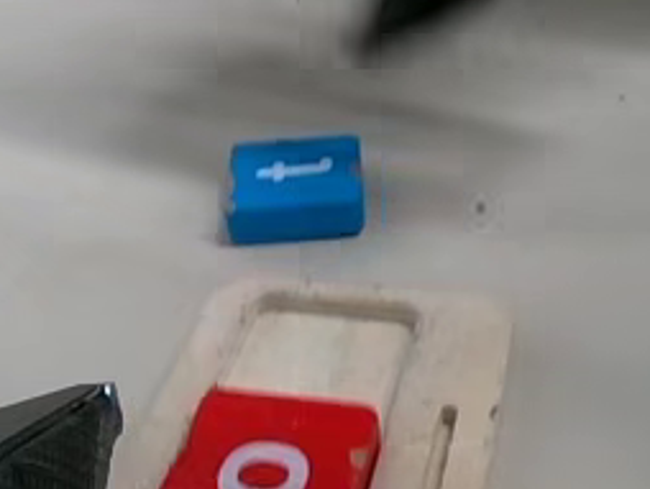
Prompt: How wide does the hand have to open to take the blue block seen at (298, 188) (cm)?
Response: I'd say 3 centimeters.

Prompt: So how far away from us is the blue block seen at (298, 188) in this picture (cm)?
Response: Maybe 22 centimeters.

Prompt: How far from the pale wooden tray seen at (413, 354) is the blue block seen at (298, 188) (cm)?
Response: Roughly 5 centimeters in a straight line.

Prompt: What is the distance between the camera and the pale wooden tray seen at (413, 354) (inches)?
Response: I'd estimate 8 inches.

